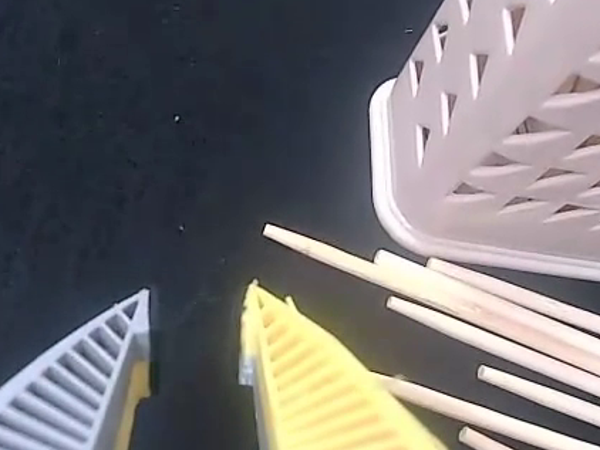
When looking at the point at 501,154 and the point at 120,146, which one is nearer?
the point at 501,154

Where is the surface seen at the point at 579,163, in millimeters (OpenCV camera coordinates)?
(70, -15, 173)

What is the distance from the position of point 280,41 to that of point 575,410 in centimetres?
15.6

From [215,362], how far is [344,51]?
0.428ft

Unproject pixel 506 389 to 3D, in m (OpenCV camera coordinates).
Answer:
(0.061, 0.049, 0.203)

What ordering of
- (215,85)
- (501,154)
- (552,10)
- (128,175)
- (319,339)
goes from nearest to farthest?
(319,339) < (552,10) < (501,154) < (128,175) < (215,85)

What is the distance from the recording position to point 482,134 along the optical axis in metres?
0.172

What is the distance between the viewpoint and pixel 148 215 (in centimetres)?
19.2

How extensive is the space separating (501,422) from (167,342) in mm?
99

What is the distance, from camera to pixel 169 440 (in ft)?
0.542

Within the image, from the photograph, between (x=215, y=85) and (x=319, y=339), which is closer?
(x=319, y=339)

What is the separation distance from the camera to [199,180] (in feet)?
0.667

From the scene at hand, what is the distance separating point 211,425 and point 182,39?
13.3 centimetres

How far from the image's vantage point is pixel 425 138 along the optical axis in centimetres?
20.2

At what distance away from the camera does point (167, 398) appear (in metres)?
0.170

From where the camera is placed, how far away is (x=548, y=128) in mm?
164

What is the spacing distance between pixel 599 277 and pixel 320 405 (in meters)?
0.155

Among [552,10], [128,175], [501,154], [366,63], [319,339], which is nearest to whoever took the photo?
[319,339]

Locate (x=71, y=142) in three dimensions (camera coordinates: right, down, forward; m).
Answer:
(-0.071, -0.026, 0.195)

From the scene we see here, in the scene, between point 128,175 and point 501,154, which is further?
point 128,175

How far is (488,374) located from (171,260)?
3.96 inches

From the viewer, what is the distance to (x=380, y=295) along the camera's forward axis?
20.4 centimetres

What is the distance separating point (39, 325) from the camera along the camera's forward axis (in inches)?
6.59
